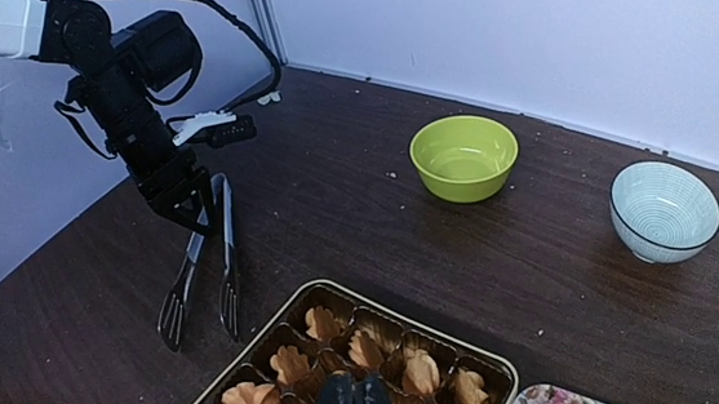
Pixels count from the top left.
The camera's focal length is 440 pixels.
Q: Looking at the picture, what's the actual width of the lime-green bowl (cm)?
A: Somewhere near 11.1cm.
